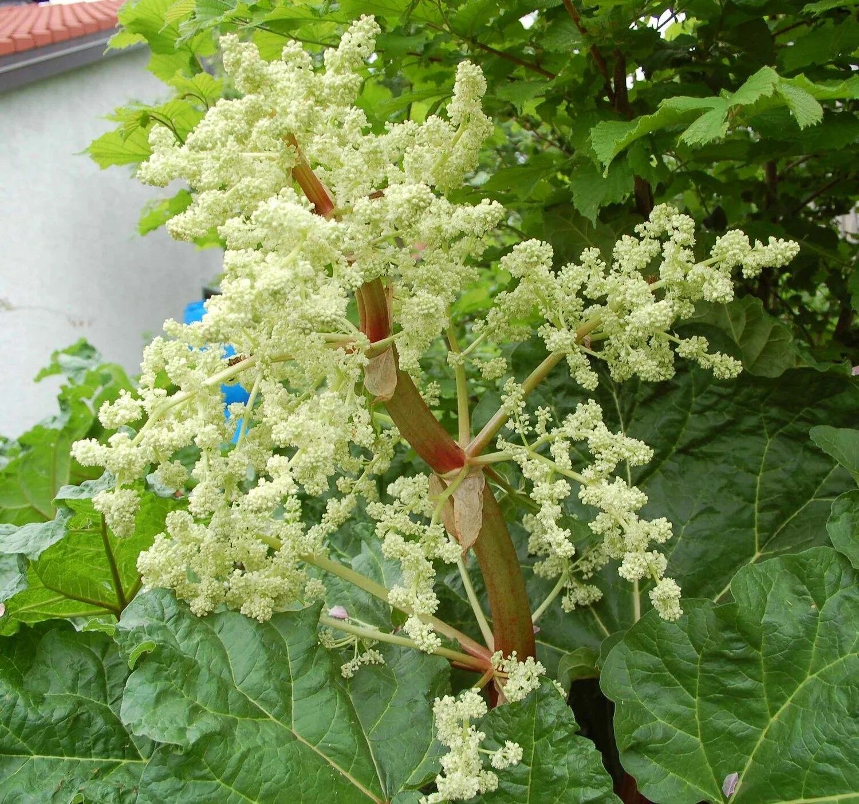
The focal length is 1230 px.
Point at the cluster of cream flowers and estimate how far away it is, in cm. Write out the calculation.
Position in the image: (331, 352)
Edges: (146, 352), (795, 249)
Apparent size = √((795 − 146)² + (352 − 249)²) = 657 px
Actual size ≈ 45.4 cm
Distance from the camera = focal length × actual size ÷ apparent size = 1230 × 45.4 ÷ 657 = 85.0 cm
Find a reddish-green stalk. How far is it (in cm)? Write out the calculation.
Position in the image: (443, 460)
Edges: (293, 142), (534, 654)
Apparent size = √((534 − 293)² + (654 − 142)²) = 566 px
Actual size ≈ 42.4 cm
Distance from the camera = focal length × actual size ÷ apparent size = 1230 × 42.4 ÷ 566 = 92.1 cm
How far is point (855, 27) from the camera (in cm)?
90.7
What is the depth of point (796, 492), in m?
1.024
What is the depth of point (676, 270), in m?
0.862
